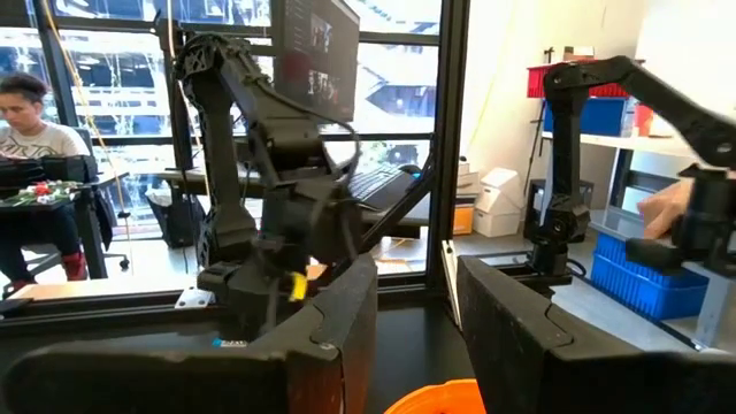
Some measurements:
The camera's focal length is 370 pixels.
In camera coordinates, the point at (297, 154) has a depth of 388mm.
The camera sees the point at (166, 28) at a depth of 902mm.
A straight line from the point at (361, 266) to the point at (107, 85) would be 3451mm long.
Depth comparison of the point at (361, 266) and the point at (107, 85): the farther is the point at (107, 85).
The camera sees the point at (370, 99) at a depth of 3282mm.
The distance from the camera to the point at (574, 242) is 713mm.
Measured from the camera, the point at (323, 178) is 382mm away.
The vector from the point at (166, 28) to the point at (370, 99) has a length of 2489mm.
